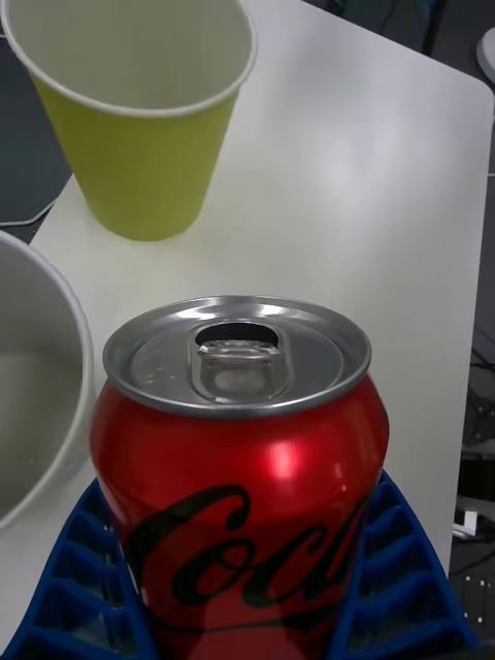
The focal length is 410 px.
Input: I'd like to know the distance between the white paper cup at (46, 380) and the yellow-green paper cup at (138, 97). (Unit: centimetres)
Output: 36.1 centimeters
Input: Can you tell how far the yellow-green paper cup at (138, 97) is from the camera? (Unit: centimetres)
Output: 50.2 centimeters
